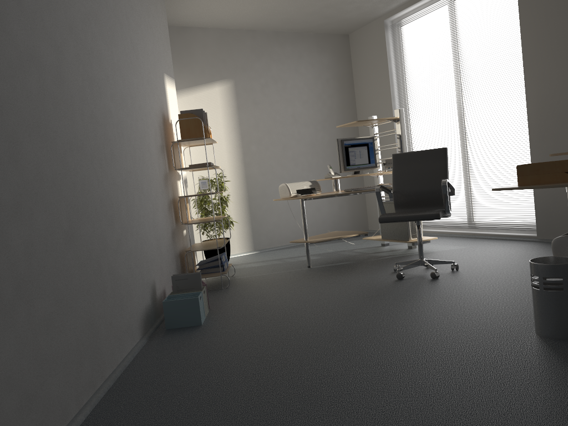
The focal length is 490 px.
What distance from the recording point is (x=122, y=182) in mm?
3079

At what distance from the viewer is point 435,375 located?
212 centimetres

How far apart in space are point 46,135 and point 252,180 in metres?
4.59

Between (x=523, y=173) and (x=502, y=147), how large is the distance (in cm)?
307

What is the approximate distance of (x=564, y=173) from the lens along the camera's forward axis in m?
2.58

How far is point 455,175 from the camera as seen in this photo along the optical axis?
20.2 ft

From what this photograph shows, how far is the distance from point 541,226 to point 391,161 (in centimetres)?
166

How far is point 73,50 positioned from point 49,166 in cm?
76

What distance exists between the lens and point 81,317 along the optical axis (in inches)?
88.2

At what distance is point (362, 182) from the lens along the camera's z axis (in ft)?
24.6

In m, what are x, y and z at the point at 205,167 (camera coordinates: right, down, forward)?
(-0.74, -0.43, 4.66)

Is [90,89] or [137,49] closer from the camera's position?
[90,89]

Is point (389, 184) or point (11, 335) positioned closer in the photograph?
point (11, 335)

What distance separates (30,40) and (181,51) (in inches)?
171

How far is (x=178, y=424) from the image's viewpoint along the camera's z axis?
194 centimetres

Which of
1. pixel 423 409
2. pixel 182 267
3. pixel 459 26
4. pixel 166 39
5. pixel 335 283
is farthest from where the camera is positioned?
pixel 459 26

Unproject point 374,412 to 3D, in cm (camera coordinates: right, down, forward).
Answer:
(34, 75, 185)

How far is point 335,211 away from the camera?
7270 millimetres

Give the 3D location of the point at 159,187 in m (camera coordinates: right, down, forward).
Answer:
(-1.03, -0.21, 4.05)

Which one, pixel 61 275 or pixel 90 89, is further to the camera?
pixel 90 89

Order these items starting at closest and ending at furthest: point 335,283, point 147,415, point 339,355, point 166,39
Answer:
1. point 147,415
2. point 339,355
3. point 335,283
4. point 166,39

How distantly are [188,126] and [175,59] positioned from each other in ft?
6.52

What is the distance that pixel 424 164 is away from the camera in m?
4.33
